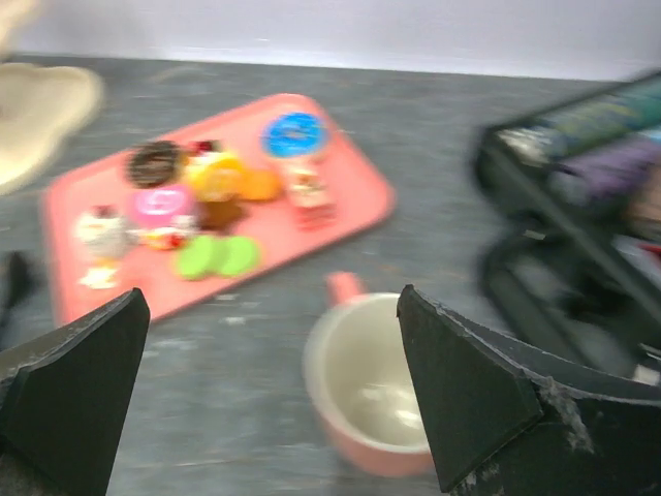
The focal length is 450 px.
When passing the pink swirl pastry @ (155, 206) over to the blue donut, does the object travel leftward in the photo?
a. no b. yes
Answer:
a
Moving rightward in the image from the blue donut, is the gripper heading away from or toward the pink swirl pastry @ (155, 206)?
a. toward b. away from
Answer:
b
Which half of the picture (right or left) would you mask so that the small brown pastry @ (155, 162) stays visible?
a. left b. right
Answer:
b
